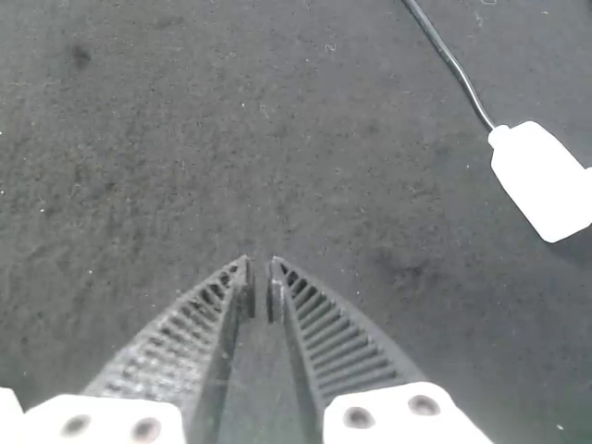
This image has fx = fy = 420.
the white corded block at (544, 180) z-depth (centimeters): 18.3
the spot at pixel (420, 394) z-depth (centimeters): 7.9
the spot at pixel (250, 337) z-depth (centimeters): 19.0
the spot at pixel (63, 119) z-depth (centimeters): 24.6
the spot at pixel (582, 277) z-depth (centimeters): 18.7
